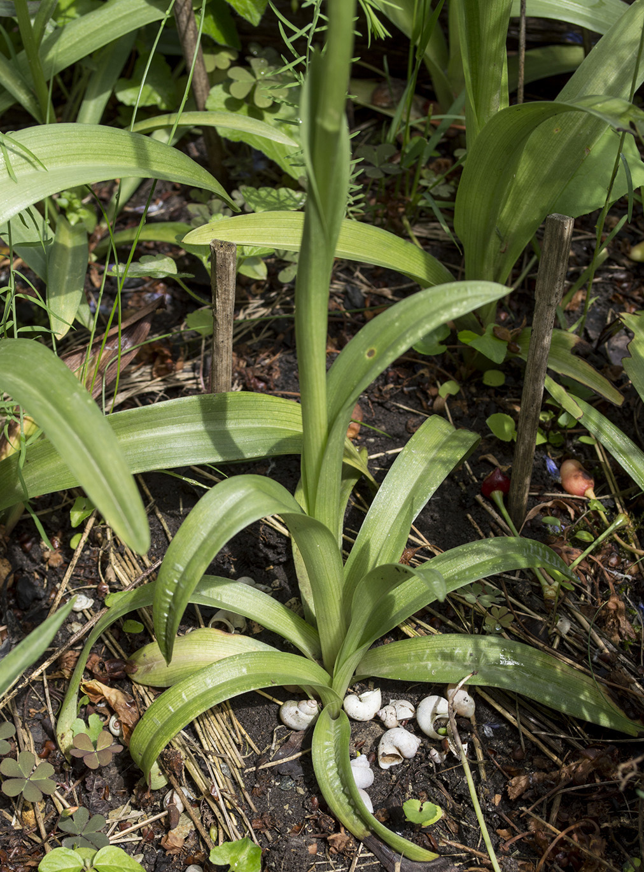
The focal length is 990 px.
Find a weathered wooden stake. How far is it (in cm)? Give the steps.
Position in the image: (539, 356)
Opposite edges: (516, 526), (558, 214)
Size in pixels = √((558 − 516)² + (526 − 214)²) = 315 px
Actual size ≈ 20.9 cm
Distance from the camera = focal length × actual size ÷ size in pixels = 990 × 20.9 ÷ 315 = 65.7 cm
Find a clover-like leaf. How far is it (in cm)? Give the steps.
Position in the image: (95, 749)
Opposite edges: (70, 749), (122, 749)
Size in pixels = 122 − 70 = 52 px
Actual size ≈ 3.3 cm
Distance from the camera = focal length × actual size ÷ size in pixels = 990 × 3.3 ÷ 52 = 62.8 cm
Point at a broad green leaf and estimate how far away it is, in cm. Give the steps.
Position in the image: (348, 243)
Opposite edges: (191, 230), (447, 270)
Size in pixels = √((447 − 191)² + (270 − 230)²) = 259 px
Actual size ≈ 18.7 cm
Distance from the camera = focal length × actual size ÷ size in pixels = 990 × 18.7 ÷ 259 = 71.5 cm
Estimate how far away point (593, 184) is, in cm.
73.3
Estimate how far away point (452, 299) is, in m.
0.506
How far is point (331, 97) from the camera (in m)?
0.453
